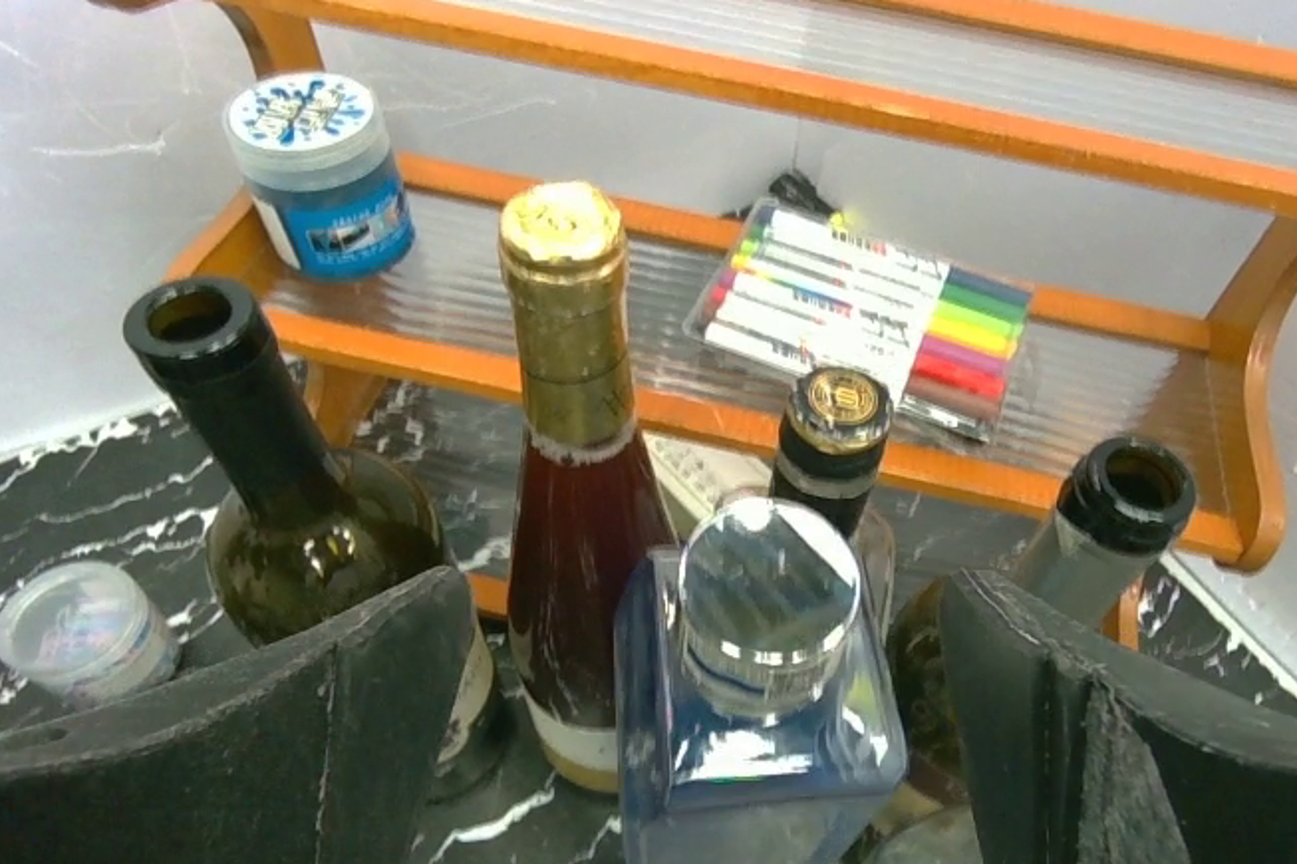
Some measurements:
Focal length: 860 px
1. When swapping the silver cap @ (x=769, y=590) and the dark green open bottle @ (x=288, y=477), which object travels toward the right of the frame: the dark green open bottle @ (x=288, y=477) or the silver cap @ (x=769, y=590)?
the dark green open bottle
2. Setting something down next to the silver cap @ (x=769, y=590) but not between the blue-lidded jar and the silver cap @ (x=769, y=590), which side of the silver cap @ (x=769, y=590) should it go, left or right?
right
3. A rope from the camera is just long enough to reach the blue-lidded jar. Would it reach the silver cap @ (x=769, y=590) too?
yes
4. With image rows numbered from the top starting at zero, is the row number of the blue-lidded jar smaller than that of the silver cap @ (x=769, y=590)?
yes
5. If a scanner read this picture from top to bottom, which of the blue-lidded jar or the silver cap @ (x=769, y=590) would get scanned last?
the silver cap
